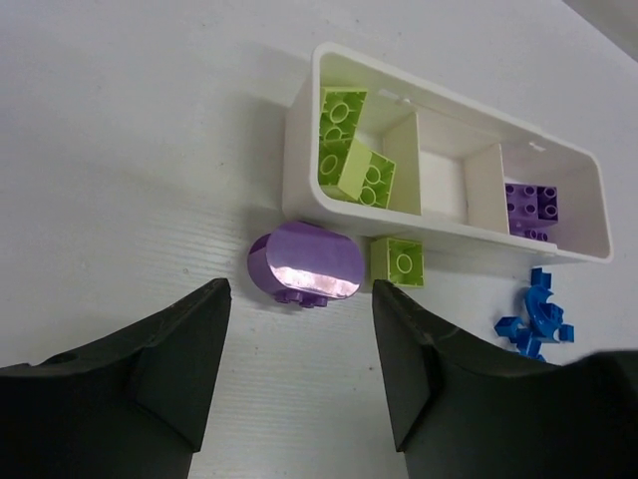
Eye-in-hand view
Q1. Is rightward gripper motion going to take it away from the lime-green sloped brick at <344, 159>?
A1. no

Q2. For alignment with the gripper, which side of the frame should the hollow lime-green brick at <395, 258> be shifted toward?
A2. left

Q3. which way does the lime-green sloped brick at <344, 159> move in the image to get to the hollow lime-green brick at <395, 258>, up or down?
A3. down

